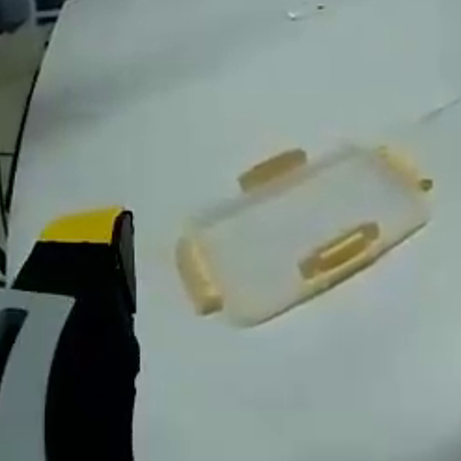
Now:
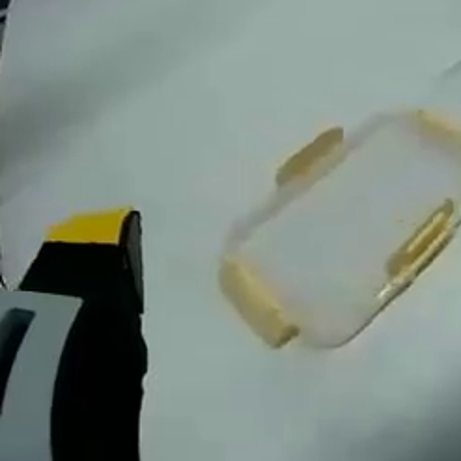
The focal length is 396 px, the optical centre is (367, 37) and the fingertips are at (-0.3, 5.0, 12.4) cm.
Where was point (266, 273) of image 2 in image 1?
[213, 256]
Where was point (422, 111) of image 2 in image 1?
[385, 147]
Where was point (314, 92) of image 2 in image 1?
[299, 119]
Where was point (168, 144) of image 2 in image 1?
[168, 145]
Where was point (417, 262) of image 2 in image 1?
[335, 270]
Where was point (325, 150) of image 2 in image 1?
[288, 167]
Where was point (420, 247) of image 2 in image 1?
[336, 258]
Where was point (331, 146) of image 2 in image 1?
[293, 165]
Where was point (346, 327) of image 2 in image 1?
[264, 311]
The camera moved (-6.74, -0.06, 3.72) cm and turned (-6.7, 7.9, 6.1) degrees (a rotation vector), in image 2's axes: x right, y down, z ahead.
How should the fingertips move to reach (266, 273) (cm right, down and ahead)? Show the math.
In image 1: (213, 256)
Lens distortion: too large to triangulate
Depth by eye ≈ 20.9 cm
Right of the camera ≈ -6.3 cm
Down from the camera ≈ 14.8 cm
Offset = (right, down, depth) - fingertips = (-6.3, 14.8, 20.9) - (-0.3, 5.0, 12.4) = (-6.0, 9.8, 8.5) cm
Between the fingers? no
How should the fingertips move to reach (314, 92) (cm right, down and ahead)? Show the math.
In image 1: (299, 119)
Lens distortion: small
Without the rotation = (299, 119) rotated by (6.7, -7.9, -6.1) degrees = (250, 83)
Parallax in x = 250 - 314 = -64 px
Pixels from centre = 250 - 367 = -117 px
Depth = (focal length × move right - pixels from centre × move ahead) / parallax = (396 × (-6.74) - (-117) × 3.72) / (-64) = (-2669.04 - (-435.24)) / (-64) = -2233.8 / (-64) = 34.9 cm
Right of the camera = (x - centre x) × depth / focal length = (314 - 367) × 34.9 / 396 = -4.7 cm
Down from the camera = (y - centre y) × depth / focal length = (92 - 37) × 34.9 / 396 = 4.8 cm
Offset = (right, down, depth) - fingertips = (-4.7, 4.8, 34.9) - (-0.3, 5.0, 12.4) = (-4.4, -0.2, 22.5) cm
Between the fingers? no
